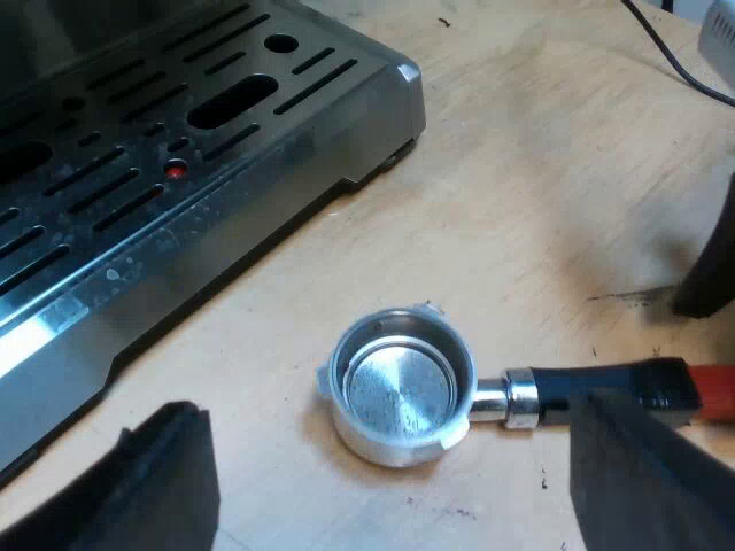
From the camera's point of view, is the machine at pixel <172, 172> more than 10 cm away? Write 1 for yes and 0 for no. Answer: 1
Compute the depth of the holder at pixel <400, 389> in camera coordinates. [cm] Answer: about 29.5 cm
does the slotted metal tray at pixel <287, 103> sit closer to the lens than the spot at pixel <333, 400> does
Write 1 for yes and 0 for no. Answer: 0
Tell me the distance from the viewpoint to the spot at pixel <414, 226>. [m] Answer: about 0.390 m
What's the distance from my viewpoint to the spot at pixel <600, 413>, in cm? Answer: about 10.5 cm
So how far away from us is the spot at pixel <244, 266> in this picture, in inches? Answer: about 14.1 in
